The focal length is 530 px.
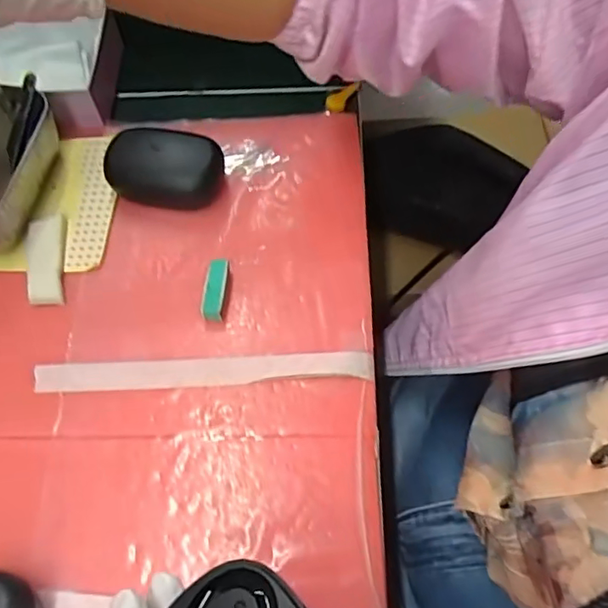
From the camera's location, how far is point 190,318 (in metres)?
0.358

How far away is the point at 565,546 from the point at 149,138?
35.5cm

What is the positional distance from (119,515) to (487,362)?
0.227 meters

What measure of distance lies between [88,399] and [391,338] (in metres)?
0.236

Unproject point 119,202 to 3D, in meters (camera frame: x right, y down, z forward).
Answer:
(-0.139, -0.075, 0.400)

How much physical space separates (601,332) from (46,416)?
0.311 m

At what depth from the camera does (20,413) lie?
32.8 cm

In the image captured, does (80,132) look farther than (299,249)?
Yes

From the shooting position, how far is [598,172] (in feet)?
0.724

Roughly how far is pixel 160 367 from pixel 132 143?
16.6cm

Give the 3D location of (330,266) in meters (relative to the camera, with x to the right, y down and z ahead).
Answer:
(0.018, -0.025, 0.383)

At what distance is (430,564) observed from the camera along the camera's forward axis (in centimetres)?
34.7

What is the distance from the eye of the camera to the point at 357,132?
444mm

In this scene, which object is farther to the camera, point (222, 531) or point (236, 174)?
point (236, 174)

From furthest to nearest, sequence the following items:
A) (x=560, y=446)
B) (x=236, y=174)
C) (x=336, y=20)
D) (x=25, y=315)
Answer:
(x=236, y=174)
(x=25, y=315)
(x=336, y=20)
(x=560, y=446)

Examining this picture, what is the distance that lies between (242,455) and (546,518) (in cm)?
16.9

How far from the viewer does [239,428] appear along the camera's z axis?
32.4 cm

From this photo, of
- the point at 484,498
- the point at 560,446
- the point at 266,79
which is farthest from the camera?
the point at 266,79

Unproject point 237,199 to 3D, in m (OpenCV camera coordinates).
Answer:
(-0.051, -0.077, 0.406)

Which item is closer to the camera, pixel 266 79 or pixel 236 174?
pixel 236 174

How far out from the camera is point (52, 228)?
15.20 inches

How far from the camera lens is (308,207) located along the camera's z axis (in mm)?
411

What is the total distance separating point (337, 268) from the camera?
0.382 meters
